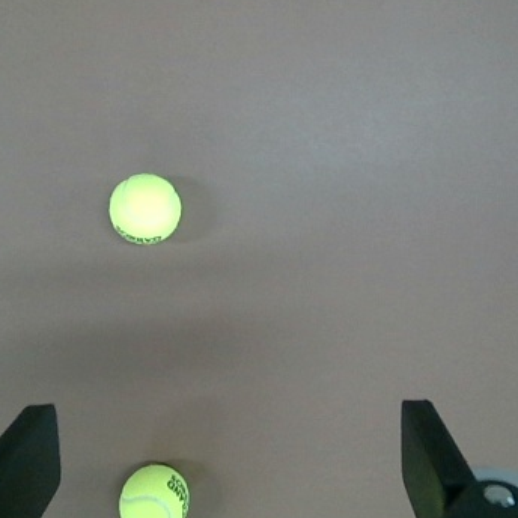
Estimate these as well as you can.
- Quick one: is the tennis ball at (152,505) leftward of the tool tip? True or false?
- true
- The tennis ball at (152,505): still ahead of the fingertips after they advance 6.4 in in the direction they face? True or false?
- true
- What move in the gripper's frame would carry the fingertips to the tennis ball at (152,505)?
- 3.7 in left, 10.5 in down and 13.7 in forward
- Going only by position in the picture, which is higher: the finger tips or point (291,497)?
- the finger tips
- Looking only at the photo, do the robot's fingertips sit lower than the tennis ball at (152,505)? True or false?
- false
